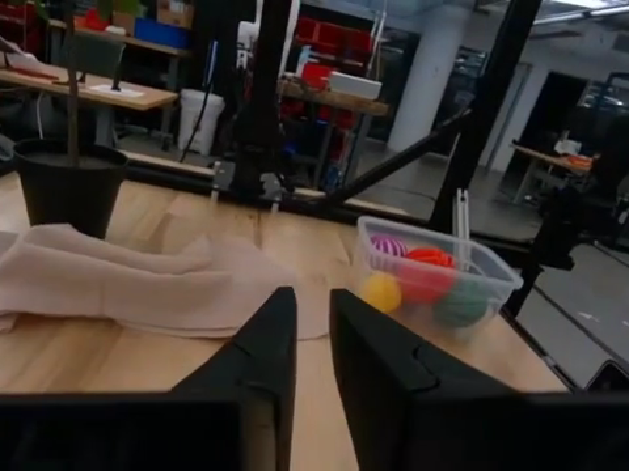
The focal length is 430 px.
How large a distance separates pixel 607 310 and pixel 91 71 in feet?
11.809

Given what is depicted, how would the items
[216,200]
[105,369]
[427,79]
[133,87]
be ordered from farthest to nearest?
1. [427,79]
2. [133,87]
3. [216,200]
4. [105,369]

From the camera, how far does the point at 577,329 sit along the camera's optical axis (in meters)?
2.621

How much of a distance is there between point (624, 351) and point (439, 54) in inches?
153.10

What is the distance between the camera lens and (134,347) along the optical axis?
1.103 feet

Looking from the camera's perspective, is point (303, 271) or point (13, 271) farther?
point (303, 271)

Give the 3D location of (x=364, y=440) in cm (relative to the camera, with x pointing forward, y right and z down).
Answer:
(8.1, 0.9, 3.9)

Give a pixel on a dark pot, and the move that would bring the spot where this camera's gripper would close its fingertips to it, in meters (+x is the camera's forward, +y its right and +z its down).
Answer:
(68, 183), offset (0.306, -0.254, -0.074)

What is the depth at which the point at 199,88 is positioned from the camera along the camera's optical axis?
13.434 feet

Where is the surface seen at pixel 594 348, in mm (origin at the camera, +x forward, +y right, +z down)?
(2460, 1531, 625)

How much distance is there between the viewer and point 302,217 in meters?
0.756

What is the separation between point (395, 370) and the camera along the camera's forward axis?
6.6cm

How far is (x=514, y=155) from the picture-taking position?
214.23 inches

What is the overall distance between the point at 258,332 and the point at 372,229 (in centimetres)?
47.5

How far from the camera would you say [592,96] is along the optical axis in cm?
507.9

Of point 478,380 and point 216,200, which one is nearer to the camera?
point 478,380

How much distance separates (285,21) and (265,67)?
2.71 inches

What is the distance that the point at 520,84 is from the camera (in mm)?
5237
